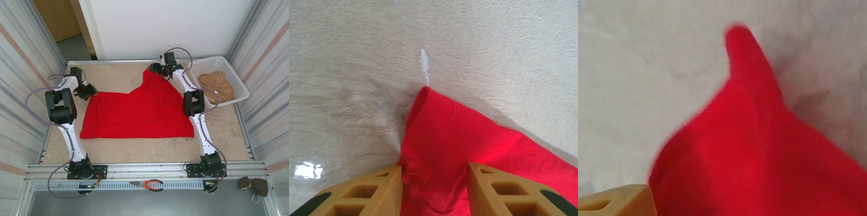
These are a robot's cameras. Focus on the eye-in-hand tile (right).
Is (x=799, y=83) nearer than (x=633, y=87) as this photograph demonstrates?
Yes

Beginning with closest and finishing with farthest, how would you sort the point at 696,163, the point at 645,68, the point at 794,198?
the point at 794,198, the point at 696,163, the point at 645,68

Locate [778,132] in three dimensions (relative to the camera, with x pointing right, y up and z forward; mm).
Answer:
(16, -7, 124)

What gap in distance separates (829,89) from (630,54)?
104 mm

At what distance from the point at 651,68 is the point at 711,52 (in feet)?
0.116

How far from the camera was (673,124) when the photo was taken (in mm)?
174

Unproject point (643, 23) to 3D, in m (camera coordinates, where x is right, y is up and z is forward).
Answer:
(-0.034, 0.038, 0.197)

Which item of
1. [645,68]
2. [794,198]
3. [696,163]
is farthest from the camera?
[645,68]

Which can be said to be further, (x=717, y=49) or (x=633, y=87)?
(x=633, y=87)

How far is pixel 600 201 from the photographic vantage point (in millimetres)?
92

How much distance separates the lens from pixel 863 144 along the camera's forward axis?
4.63 inches

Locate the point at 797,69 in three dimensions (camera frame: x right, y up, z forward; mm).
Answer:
(24, 12, 136)

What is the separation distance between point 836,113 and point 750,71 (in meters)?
0.029

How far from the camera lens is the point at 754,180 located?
137mm

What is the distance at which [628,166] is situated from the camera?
0.623ft

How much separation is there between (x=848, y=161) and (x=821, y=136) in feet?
0.034

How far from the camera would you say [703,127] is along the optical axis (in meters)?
0.153

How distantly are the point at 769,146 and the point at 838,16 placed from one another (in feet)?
0.145

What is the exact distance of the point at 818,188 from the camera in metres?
0.117

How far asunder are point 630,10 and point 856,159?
13.2 centimetres

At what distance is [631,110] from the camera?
0.194m

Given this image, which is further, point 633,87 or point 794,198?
point 633,87

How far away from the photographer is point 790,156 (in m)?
0.122
